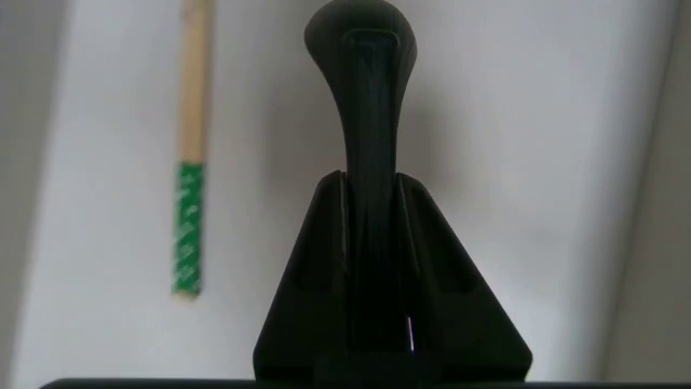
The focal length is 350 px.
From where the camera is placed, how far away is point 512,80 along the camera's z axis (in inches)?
7.45

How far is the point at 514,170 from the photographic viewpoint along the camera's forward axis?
0.662 feet

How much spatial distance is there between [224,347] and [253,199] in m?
0.089

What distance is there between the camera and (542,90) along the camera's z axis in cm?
19.1

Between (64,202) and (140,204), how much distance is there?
0.134 ft

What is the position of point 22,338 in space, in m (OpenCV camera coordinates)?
(-0.186, 0.083, 0.201)

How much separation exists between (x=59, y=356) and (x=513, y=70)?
0.303 meters

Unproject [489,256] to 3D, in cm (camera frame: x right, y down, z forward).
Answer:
(8.4, 3.6, 20.3)

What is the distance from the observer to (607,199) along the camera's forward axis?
197 millimetres

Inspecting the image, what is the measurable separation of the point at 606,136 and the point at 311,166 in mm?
169

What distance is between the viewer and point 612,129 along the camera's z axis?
0.196 metres

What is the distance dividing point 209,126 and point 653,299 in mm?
248

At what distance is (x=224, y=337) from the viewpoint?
207 mm

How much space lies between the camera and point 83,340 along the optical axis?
0.672ft

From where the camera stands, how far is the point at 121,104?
0.201 meters

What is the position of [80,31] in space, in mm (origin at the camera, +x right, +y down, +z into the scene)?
(-148, -91, 195)

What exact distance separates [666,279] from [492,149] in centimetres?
9.9

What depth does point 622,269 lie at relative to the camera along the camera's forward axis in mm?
186
